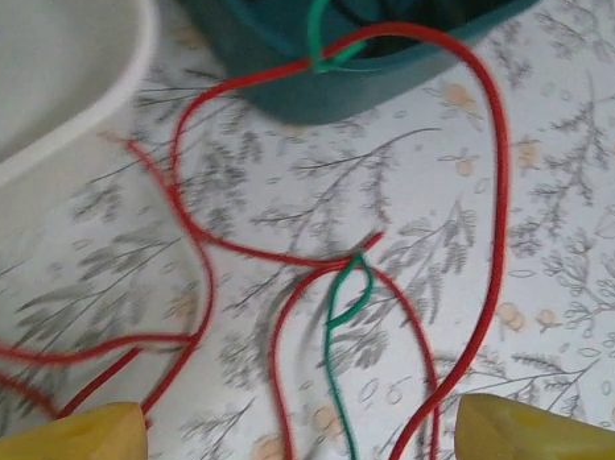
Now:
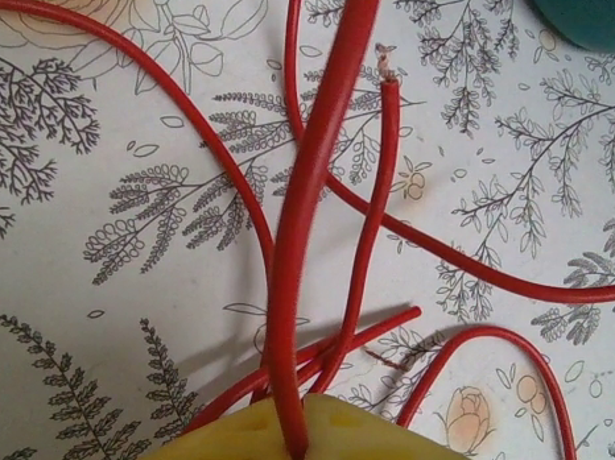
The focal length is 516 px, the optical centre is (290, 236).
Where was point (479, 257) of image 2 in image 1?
[256, 334]
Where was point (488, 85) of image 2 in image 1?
[238, 195]
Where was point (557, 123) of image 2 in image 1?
[313, 194]
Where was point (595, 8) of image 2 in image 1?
[293, 109]
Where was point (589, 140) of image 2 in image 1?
[349, 193]
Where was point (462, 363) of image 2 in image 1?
[256, 420]
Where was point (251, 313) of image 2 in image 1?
hidden
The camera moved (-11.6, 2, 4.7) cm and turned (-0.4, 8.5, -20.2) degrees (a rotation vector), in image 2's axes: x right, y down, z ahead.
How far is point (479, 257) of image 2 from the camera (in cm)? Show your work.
Same point in image 1: (256, 334)
Lens distortion: small
With the camera's turn undone = (256, 334) rotated by (0.4, -8.5, 20.2) degrees = (147, 301)
Disparity in x = 147 − 479 = -332 px
Pixels from centre = 147 − 290 = -143 px
Depth = (focal length × move right − pixels from centre × move ahead) / disparity = (516 × (-11.6) − (-143) × 4.7) / (-332) = (-5985.6 − (-672.1)) / (-332) = -5313.5 / (-332) = 16.0 cm
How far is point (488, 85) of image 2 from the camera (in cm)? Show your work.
Same point in image 1: (238, 195)
Lens distortion: small
With the camera's turn undone = (238, 195) rotated by (0.4, -8.5, 20.2) degrees = (179, 161)
Disparity in x = 179 − 488 = -309 px
Pixels from centre = 179 − 290 = -111 px
Depth = (focal length × move right − pixels from centre × move ahead) / disparity = (516 × (-11.6) − (-111) × 4.7) / (-309) = (-5985.6 − (-521.7)) / (-309) = -5463.9 / (-309) = 17.7 cm
